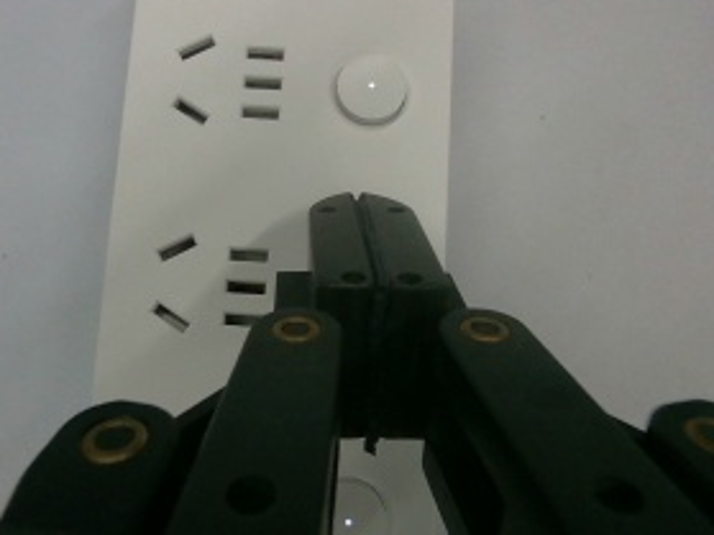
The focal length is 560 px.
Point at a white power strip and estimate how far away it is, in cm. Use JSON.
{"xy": [293, 52], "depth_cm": 11.6}
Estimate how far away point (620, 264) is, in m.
0.139
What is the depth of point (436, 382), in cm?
7.8
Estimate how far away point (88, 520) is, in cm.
5.1
